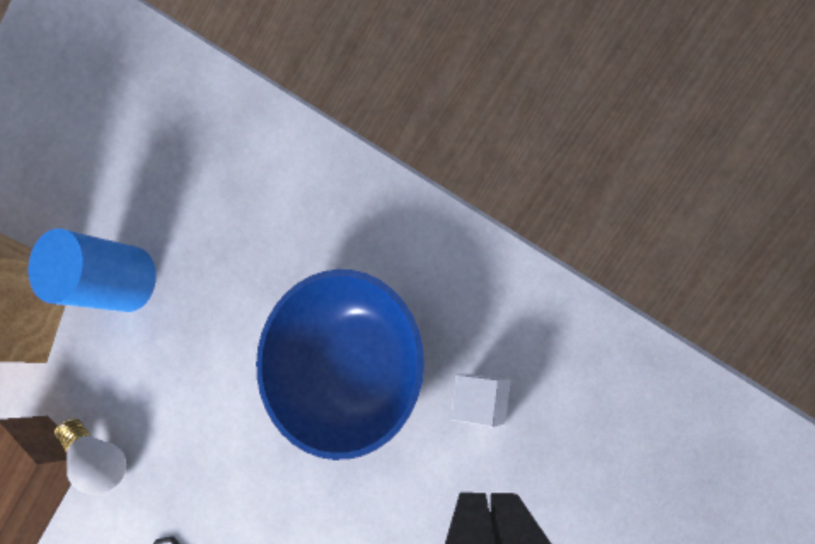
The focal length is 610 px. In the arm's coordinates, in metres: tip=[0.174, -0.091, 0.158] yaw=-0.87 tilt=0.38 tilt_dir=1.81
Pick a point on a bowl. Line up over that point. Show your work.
Bowl: at (340, 364)
Spot straight below the gripper: (565, 448)
Gap right in the picture ≈ -0.104 m
Gap up in the picture ≈ 0.033 m
Picture right, in the arm's axes = (cos(yaw), sin(yaw)) = (cos(-0.87), sin(-0.87)) = (0.645, -0.764)
Picture up, in the arm's axes = (-sin(yaw), cos(yaw)) = (0.764, 0.645)
Move = gap right × picture right + gap up × picture up = -0.104 × (0.645, -0.764) + 0.033 × (0.764, 0.645) = (-0.042, 0.101) m
Goal = tip + move = (0.174, -0.091) + (-0.042, 0.101) = (0.132, 0.010) m
Length of the move = √((-0.042)² + 0.101²) = 0.109 m
Lined up already (within 0.02 m)? 0.109 ≥ 0.02, so no
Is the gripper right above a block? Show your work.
Block: at (479, 399)
Spot straight below the gripper: (565, 448)
Gap right in the picture ≈ -0.032 m
Gap up in the picture ≈ 0.020 m
Picture right, in the arm's axes = (cos(yaw), sin(yaw)) = (cos(-0.87), sin(-0.87)) = (0.645, -0.764)
Picture up, in the arm's axes = (-sin(yaw), cos(yaw)) = (0.764, 0.645)
Move = gap right × picture right + gap up × picture up = -0.032 × (0.645, -0.764) + 0.020 × (0.764, 0.645) = (-0.005, 0.037) m
Goal = tip + move = (0.174, -0.091) + (-0.005, 0.037) = (0.169, -0.054) m
Length of the move = √((-0.005)² + 0.037²) = 0.037 m
Lined up (within 0.02 m)? 0.037 ≥ 0.02, so no
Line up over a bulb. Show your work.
Bulb: at (91, 459)
Spot straight below the gripper: (565, 448)
Gap right in the picture ≈ -0.235 m
Gap up in the picture ≈ -0.018 m
Picture right, in the arm's axes = (cos(yaw), sin(yaw)) = (cos(-0.87), sin(-0.87)) = (0.645, -0.764)
Picture up, in the arm's axes = (-sin(yaw), cos(yaw)) = (0.764, 0.645)
Move = gap right × picture right + gap up × picture up = -0.235 × (0.645, -0.764) + (-0.018) × (0.764, 0.645) = (-0.165, 0.168) m
Goal = tip + move = (0.174, -0.091) + (-0.165, 0.168) = (0.009, 0.077) m
Length of the move = √((-0.165)² + 0.168²) = 0.235 m
Lined up already (within 0.02 m)? 0.235 ≥ 0.02, so no
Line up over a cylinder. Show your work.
Cylinder: at (91, 272)
Spot straight below the gripper: (565, 448)
Gap right in the picture ≈ -0.222 m
Gap up in the picture ≈ 0.075 m
Picture right, in the arm's axes = (cos(yaw), sin(yaw)) = (cos(-0.87), sin(-0.87)) = (0.645, -0.764)
Picture up, in the arm's axes = (-sin(yaw), cos(yaw)) = (0.764, 0.645)
Move = gap right × picture right + gap up × picture up = -0.222 × (0.645, -0.764) + 0.075 × (0.764, 0.645) = (-0.086, 0.218) m
Goal = tip + move = (0.174, -0.091) + (-0.086, 0.218) = (0.088, 0.127) m
Length of the move = √((-0.086)² + 0.218²) = 0.234 m
Lined up already (within 0.02 m)? 0.234 ≥ 0.02, so no
